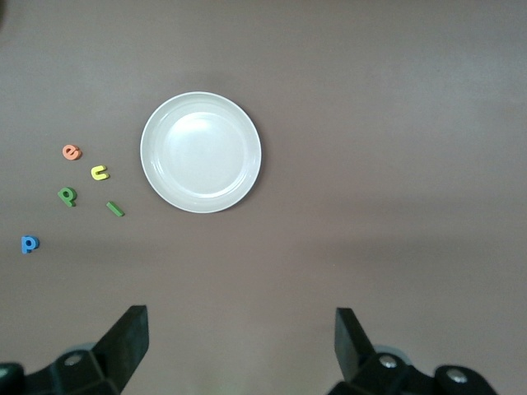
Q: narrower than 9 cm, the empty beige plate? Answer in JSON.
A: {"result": false}
